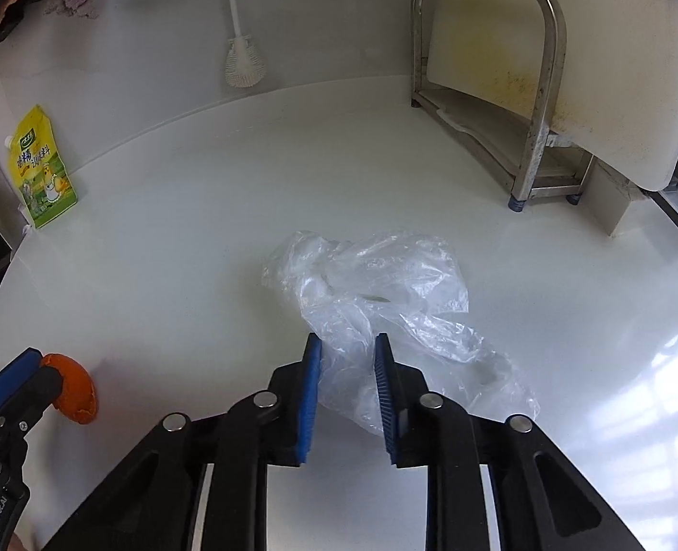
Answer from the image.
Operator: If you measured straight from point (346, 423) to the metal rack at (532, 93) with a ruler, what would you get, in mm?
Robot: Roughly 213 mm.
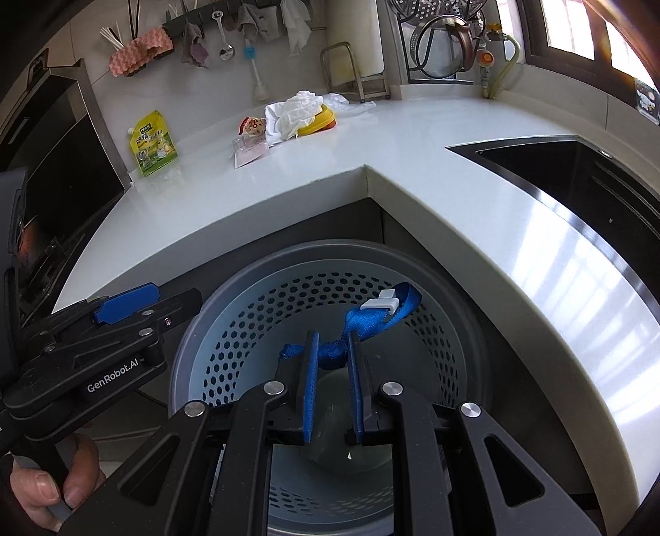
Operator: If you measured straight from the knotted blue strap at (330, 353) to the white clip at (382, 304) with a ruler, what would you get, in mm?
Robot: Roughly 41 mm.
